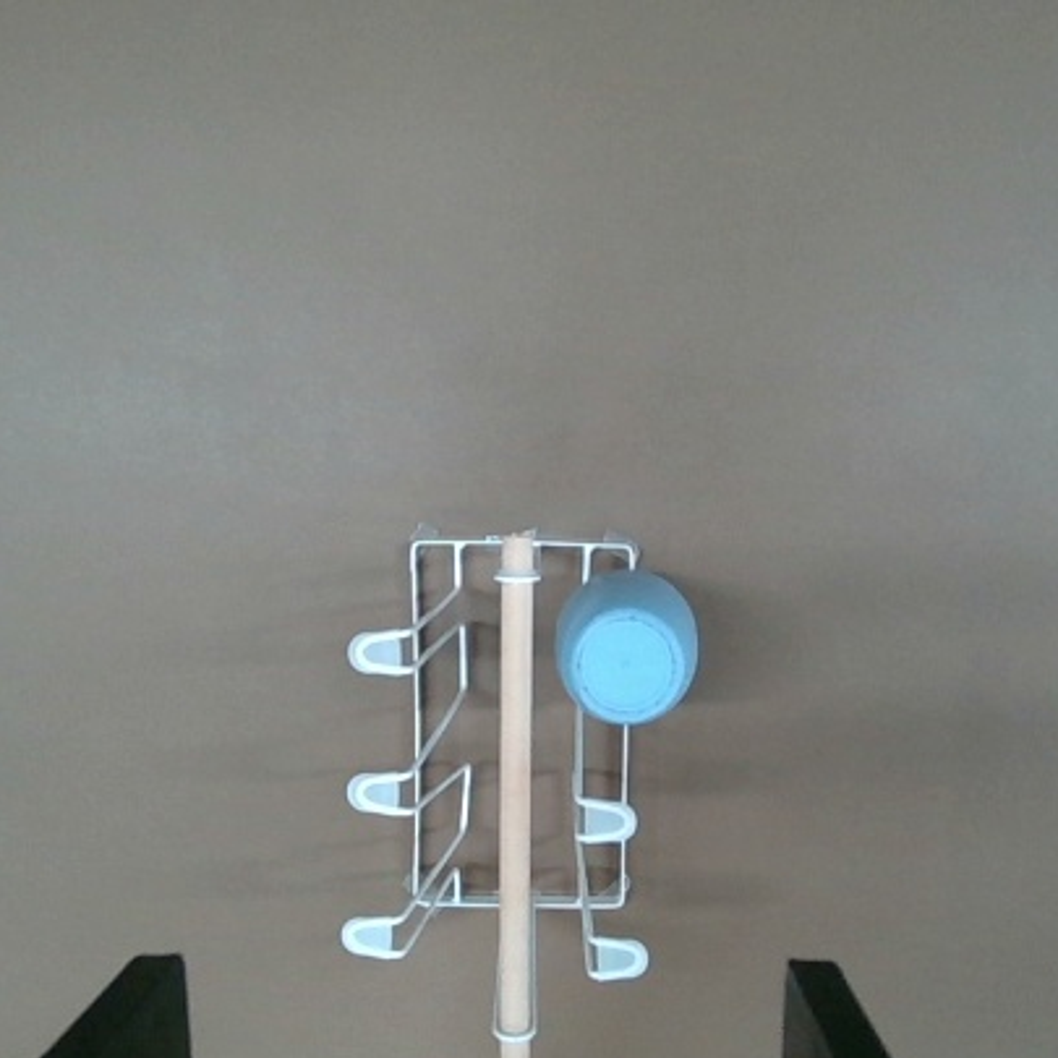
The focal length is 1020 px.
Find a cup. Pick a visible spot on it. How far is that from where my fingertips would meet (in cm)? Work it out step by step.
Where the fingertips would meet: at (485, 1021), depth ≈ 16.4 cm
Cup: at (630, 649), depth ≈ 45.5 cm
Forward = object depth - fingertip depth = 45.5 - 16.4 = 29.1 cm
Right of the fingertips ≈ 4.7 cm
Down from the fingertips ≈ -5.7 cm
Distance = sqrt(forward^2 + right^2 + down^2) = sqrt(29.1^2 + 4.7^2 + (-5.7)^2) = 30.0 cm
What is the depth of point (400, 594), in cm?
61.1
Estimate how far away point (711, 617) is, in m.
0.614
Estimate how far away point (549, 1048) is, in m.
0.658
